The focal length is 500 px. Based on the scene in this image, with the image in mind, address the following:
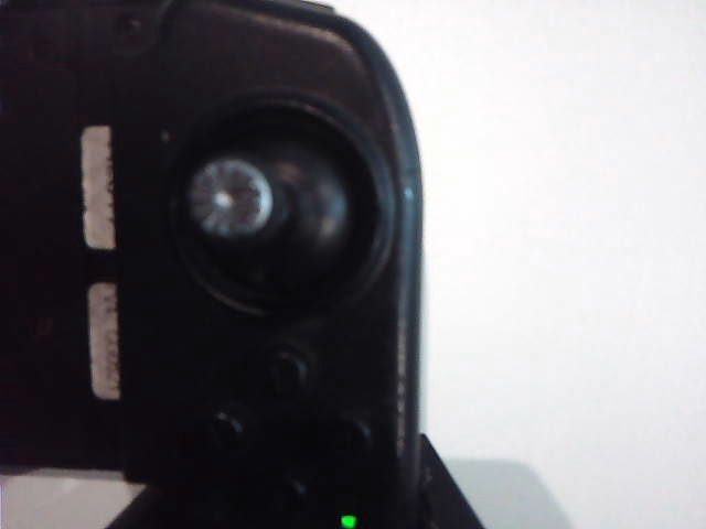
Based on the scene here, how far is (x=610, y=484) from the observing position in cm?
11.9

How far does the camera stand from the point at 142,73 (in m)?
0.081

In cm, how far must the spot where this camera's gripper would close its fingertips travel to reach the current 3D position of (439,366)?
3.8

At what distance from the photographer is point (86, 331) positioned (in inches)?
3.55

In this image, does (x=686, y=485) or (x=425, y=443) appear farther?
(x=686, y=485)

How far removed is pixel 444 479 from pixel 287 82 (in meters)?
0.070

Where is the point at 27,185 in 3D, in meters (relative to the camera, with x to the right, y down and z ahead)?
(-0.059, -0.014, 0.089)

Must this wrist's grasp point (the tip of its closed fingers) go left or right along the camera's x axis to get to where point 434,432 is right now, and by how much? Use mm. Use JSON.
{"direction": "right", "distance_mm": 27}

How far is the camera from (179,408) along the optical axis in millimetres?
83

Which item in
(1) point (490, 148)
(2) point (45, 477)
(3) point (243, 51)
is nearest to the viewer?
(3) point (243, 51)

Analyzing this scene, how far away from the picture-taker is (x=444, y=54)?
4.26 inches

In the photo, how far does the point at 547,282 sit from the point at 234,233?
0.072 metres

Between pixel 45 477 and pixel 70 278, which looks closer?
pixel 70 278

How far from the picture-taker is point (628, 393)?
0.115m

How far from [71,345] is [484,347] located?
85mm

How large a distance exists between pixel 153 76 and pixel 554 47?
7.9 centimetres

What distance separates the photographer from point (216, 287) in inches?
3.18

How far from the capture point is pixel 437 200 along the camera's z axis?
0.370 feet

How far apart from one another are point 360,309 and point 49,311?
0.057 meters

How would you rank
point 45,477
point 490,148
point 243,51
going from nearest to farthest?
point 243,51 → point 490,148 → point 45,477

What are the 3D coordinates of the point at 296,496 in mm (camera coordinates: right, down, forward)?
(-10, 38, 81)

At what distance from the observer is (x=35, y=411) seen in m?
0.094

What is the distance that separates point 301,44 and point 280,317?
0.043m

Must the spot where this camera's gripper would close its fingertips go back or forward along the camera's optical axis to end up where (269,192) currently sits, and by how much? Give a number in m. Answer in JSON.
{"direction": "back", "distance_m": 0.019}

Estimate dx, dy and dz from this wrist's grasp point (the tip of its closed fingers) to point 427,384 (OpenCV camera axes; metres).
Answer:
(0.025, -0.008, 0.024)

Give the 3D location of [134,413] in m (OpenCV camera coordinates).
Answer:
(-0.039, 0.026, 0.086)

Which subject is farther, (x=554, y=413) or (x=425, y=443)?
(x=554, y=413)
